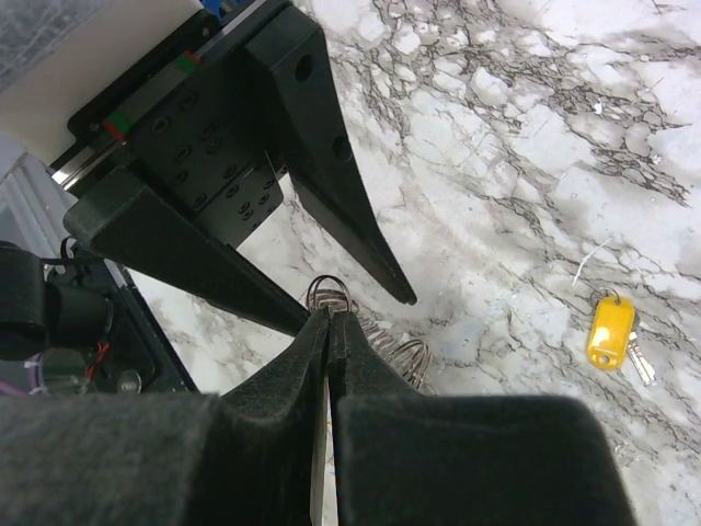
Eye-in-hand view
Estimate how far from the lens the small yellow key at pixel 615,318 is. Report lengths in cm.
27.8
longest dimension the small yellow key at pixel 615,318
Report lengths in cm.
4.7
